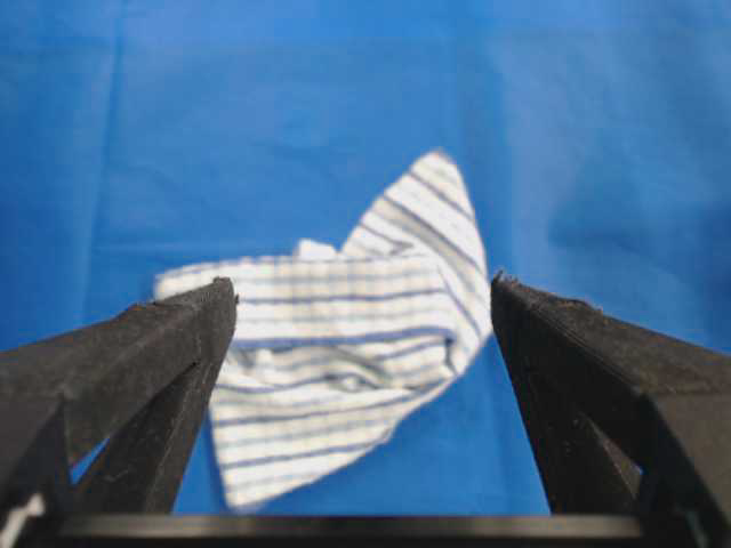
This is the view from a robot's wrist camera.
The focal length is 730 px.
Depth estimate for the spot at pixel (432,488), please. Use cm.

45.4 centimetres

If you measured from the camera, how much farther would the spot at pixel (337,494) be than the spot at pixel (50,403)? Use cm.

36.2 centimetres

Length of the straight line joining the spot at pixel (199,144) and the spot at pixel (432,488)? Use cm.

30.9 centimetres

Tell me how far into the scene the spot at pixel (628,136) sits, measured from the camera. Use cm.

56.9 centimetres

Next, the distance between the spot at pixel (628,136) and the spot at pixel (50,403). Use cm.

55.4 centimetres

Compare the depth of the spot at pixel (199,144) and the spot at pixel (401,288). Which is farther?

the spot at pixel (199,144)

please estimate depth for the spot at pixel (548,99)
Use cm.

58.3 centimetres

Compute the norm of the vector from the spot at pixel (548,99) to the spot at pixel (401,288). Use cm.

22.4 centimetres

